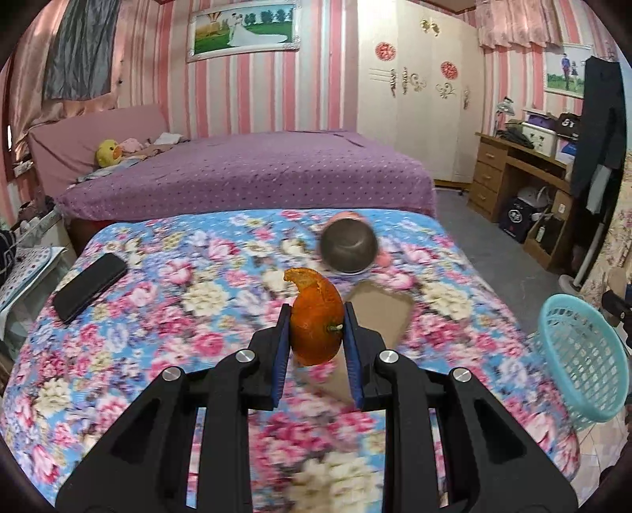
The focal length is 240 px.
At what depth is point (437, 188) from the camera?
2408 mm

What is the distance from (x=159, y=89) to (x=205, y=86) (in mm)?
642

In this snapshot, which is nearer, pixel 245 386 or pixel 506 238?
pixel 245 386

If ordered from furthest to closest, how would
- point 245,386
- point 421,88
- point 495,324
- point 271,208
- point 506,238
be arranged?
point 421,88
point 506,238
point 271,208
point 495,324
point 245,386

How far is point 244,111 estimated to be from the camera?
2411 mm

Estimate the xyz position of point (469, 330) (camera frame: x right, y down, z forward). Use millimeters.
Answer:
(175, 90, 227)

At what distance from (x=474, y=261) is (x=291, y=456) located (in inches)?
57.45

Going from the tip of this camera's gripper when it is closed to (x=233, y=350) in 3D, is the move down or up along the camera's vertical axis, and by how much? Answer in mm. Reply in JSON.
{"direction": "down", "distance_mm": 61}

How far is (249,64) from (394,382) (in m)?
3.071

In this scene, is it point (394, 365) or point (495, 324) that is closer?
point (394, 365)

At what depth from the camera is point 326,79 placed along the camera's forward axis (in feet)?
7.574

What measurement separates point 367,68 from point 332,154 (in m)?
1.514

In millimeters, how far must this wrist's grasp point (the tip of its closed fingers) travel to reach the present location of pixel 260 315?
143

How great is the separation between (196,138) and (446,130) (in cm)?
288.4

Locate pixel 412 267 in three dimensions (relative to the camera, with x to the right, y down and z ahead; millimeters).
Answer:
(134, 22, 323)

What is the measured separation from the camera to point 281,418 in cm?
15.9

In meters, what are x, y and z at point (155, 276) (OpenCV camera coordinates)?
(-0.231, 0.037, 0.295)

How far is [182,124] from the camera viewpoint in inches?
92.58

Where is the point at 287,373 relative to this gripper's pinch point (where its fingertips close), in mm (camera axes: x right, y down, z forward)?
(-24, 72, 64)

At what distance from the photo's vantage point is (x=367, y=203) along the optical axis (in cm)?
101.4

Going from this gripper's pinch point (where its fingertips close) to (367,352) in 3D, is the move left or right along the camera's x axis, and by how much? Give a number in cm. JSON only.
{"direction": "right", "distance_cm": 1.8}

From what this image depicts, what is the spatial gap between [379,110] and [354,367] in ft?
8.031

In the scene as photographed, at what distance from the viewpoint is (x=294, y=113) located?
98.33 inches

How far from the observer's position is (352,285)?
0.295 meters

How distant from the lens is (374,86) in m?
1.879

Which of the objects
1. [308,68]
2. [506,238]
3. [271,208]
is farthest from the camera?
[308,68]

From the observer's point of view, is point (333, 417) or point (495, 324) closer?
point (333, 417)
